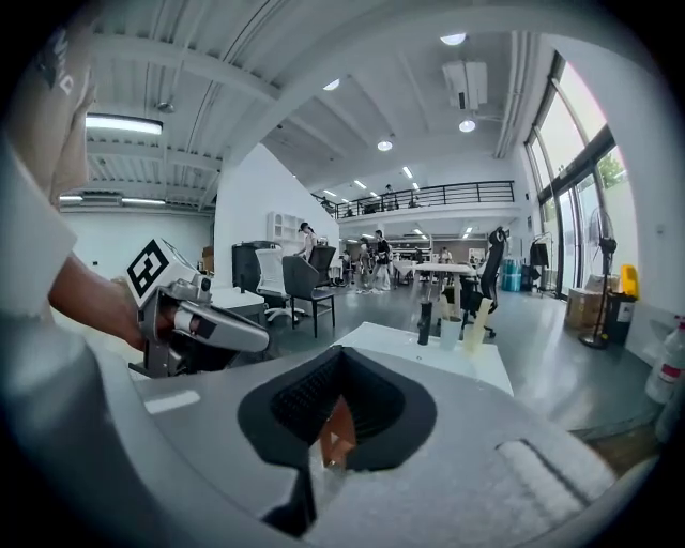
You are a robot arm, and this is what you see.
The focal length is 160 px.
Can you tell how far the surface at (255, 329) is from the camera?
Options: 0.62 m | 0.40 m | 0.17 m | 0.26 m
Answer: 0.17 m
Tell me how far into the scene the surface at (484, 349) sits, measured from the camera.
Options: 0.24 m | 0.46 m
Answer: 0.46 m
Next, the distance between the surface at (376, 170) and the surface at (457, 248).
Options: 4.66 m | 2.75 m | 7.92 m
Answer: 4.66 m
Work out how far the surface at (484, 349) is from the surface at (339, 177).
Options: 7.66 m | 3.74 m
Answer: 7.66 m
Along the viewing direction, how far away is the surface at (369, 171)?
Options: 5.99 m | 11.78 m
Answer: 5.99 m
